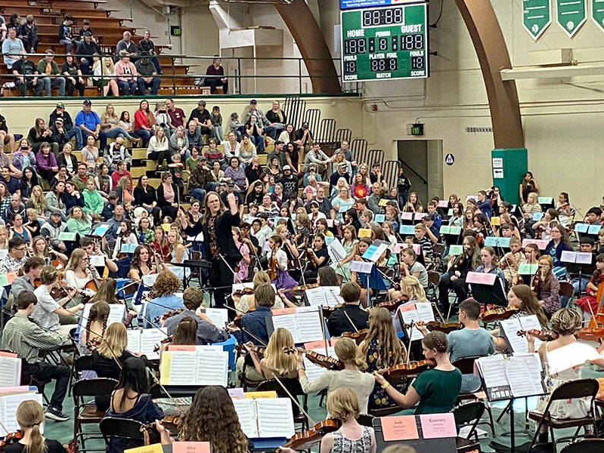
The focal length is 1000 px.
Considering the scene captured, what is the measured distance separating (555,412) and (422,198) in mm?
18776

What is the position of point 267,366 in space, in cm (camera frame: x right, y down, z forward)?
(-29, 118, 841)

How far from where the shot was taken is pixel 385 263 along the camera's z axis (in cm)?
1340

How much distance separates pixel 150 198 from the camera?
18.6 meters

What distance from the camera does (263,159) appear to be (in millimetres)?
21562

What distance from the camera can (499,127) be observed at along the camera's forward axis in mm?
22751

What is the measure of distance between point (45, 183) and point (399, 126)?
10.8 meters

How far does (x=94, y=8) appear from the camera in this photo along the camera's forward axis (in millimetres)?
26909

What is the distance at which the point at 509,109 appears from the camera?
22644mm

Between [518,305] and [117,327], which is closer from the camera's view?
[117,327]

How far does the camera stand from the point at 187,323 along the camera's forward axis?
8038 mm

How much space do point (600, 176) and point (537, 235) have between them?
748cm

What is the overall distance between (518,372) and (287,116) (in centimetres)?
1809

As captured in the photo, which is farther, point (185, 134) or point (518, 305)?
point (185, 134)

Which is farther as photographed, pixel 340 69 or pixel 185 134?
pixel 340 69

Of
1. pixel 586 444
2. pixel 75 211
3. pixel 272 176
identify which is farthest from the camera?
pixel 272 176

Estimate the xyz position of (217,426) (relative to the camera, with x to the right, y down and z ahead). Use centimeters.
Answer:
(-52, 124, 616)

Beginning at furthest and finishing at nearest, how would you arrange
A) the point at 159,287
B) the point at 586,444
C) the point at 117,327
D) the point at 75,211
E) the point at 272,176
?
the point at 272,176
the point at 75,211
the point at 159,287
the point at 117,327
the point at 586,444

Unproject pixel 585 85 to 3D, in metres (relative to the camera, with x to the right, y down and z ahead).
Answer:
(6.29, -3.13, 22.38)

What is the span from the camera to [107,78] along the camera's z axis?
22215mm

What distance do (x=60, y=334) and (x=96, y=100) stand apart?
40.7ft

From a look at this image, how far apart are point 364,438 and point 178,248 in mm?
8028

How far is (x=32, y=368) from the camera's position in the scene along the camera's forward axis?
951 cm
